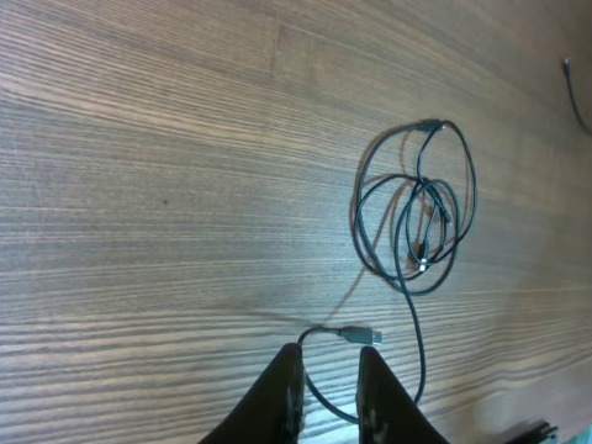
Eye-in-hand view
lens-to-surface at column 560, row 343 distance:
627 mm
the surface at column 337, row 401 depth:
370 mm
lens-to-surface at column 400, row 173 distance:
392 mm
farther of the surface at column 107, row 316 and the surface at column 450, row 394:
The surface at column 450, row 394
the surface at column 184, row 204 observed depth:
283 mm
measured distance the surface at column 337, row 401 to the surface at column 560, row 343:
481 mm
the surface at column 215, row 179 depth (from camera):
293 mm
